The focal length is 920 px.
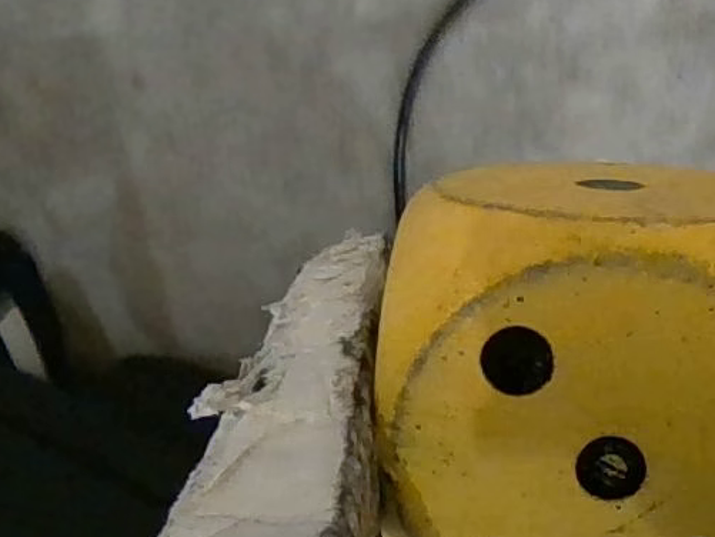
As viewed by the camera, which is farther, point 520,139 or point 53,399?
point 520,139

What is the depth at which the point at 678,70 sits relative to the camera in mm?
427

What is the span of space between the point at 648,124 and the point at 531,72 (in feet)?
0.208

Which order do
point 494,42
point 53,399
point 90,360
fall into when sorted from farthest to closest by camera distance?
1. point 90,360
2. point 494,42
3. point 53,399

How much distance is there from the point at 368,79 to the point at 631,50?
12.8cm

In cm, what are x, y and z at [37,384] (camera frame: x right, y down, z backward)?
(-11.8, 4.5, -36.8)

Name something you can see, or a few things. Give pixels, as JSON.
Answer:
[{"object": "yellow rounded dotted die", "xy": [610, 406]}]

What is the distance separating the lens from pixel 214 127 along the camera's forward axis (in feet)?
1.611

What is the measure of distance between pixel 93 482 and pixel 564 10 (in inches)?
11.23

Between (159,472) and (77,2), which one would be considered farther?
(77,2)

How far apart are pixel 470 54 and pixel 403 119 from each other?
1.83 inches

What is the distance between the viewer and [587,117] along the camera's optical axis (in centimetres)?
44.7

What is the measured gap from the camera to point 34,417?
1.161 feet

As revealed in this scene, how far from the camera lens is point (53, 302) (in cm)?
56.3

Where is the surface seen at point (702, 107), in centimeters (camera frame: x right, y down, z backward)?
(16.8, -7.9, -43.3)

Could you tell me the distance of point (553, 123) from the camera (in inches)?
17.80

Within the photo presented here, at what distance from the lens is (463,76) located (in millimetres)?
451

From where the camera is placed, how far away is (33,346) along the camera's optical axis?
0.525 meters
